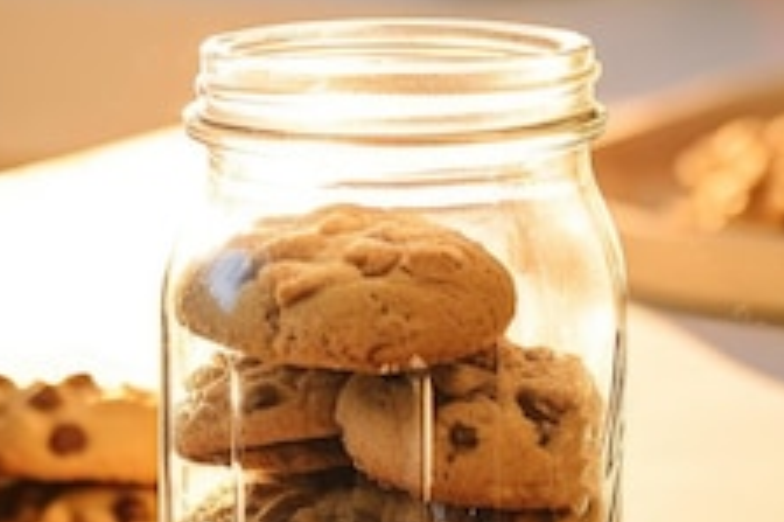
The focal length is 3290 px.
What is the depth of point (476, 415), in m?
0.802
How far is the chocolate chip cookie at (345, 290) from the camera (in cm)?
81.1
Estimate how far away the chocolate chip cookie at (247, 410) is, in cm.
81.3
